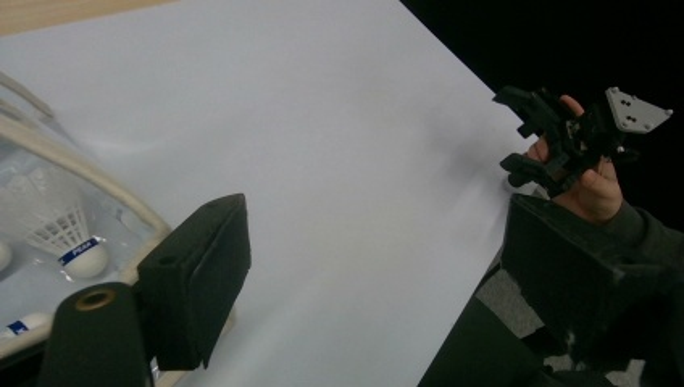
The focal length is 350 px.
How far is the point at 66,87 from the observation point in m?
0.319

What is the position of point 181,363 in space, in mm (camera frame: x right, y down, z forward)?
(-29, 31, 63)

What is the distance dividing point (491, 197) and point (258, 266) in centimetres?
34.1

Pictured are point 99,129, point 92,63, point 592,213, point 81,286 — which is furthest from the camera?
point 592,213

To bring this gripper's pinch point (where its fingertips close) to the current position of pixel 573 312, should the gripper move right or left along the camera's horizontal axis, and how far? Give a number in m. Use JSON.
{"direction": "right", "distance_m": 0.036}

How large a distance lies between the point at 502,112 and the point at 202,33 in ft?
1.594

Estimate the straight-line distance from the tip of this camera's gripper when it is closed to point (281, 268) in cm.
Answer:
23.0

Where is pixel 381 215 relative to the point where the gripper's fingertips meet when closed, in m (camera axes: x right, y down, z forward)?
(0.036, 0.019, 0.286)

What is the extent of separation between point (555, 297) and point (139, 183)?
32.4 centimetres

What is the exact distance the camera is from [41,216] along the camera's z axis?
26.0 centimetres

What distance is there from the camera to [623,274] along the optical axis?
0.200ft

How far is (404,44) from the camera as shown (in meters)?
0.577

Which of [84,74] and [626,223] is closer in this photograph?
[84,74]

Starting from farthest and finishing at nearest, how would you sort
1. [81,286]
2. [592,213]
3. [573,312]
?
[592,213], [81,286], [573,312]

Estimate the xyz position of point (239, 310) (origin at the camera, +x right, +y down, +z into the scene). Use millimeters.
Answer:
(-85, 99, 293)

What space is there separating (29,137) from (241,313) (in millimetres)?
226

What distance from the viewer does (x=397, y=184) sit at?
431mm

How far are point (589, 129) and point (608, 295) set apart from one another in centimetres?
40.5

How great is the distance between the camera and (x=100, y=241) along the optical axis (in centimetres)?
27.2

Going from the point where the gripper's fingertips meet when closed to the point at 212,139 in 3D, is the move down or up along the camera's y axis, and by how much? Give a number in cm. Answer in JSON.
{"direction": "up", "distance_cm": 6.1}

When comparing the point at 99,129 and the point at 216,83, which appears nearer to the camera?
the point at 99,129

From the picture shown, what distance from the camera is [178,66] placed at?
14.87 inches

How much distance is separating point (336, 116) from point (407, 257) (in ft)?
0.631

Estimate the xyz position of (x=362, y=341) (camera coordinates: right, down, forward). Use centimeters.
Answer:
(2.0, 13.8, 32.4)

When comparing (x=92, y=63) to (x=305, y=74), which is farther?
(x=305, y=74)

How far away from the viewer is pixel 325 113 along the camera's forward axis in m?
0.435

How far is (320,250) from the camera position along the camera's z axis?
1.144 feet
